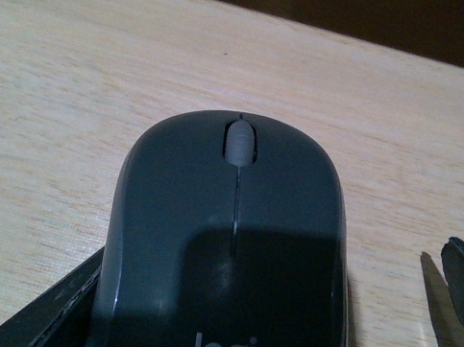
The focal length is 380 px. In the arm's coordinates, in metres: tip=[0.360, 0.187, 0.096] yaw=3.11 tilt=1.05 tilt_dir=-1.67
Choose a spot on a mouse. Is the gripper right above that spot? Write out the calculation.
Mouse: pixel (227, 219)
Going straight down, the gripper lands at: (282, 252)
Error right in the image ≈ -0.016 m
Error up in the image ≈ -0.002 m
Image right, in the arm's axes = (cos(yaw), sin(yaw)) = (cos(3.11), sin(3.11)) = (-1.000, 0.032)
Image up, in the arm's axes = (-sin(yaw), cos(yaw)) = (-0.032, -1.000)
Move = error right * image right + error up * image up = -0.016 * (-1.000, 0.032) + (-0.002) * (-0.032, -1.000) = (0.016, 0.001) m
Target = tip + move = (0.360, 0.187) + (0.016, 0.001) = (0.376, 0.188) m
Length of the move = sqrt(0.016^2 + 0.001^2) = 0.016 m
Lined up (within 0.02 m)? 0.016 < 0.02, so yes
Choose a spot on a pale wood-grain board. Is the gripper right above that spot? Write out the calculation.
Pale wood-grain board: pixel (40, 124)
Going straight down, the gripper lands at: (282, 252)
Error right in the image ≈ -0.073 m
Error up in the image ≈ 0.039 m
Image right, in the arm's axes = (cos(yaw), sin(yaw)) = (cos(3.11), sin(3.11)) = (-1.000, 0.032)
Image up, in the arm's axes = (-sin(yaw), cos(yaw)) = (-0.032, -1.000)
Move = error right * image right + error up * image up = -0.073 * (-1.000, 0.032) + 0.039 * (-0.032, -1.000) = (0.072, -0.041) m
Target = tip + move = (0.360, 0.187) + (0.072, -0.041) = (0.432, 0.146) m
Length of the move = sqrt(0.072^2 + (-0.041)^2) = 0.083 m
Lined up (within 0.02 m)? 0.083 >= 0.02, so no
